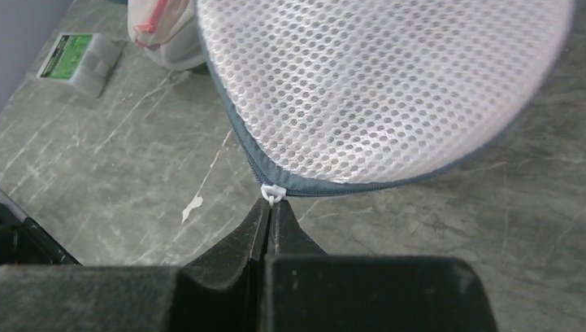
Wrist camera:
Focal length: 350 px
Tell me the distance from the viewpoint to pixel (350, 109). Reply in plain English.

The z-distance from the camera to pixel (350, 109) is 134 mm.

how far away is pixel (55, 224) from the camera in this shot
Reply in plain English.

Pixel (55, 224) sits 454 mm from the camera.

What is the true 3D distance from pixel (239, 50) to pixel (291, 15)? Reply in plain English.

Straight-line distance, pixel (239, 50) to pixel (291, 15): 27 mm.

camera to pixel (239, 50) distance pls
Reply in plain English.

The camera's distance to pixel (239, 50) comes out to 154 mm.

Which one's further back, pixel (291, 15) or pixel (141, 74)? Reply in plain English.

As for pixel (291, 15) and pixel (141, 74), the farther away is pixel (141, 74).

